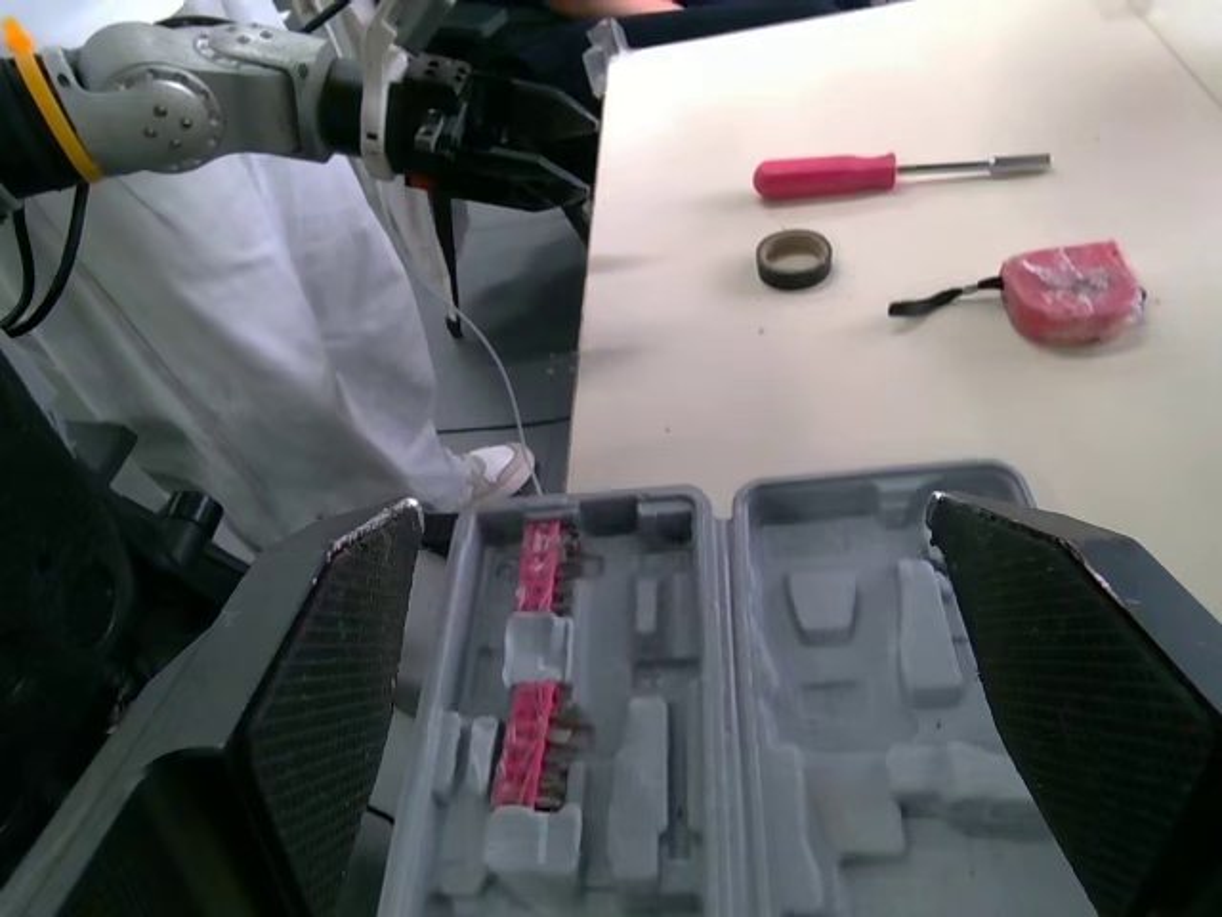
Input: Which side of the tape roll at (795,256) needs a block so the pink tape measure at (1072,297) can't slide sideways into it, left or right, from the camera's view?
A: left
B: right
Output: B
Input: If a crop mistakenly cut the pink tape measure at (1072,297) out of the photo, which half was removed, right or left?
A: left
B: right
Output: B
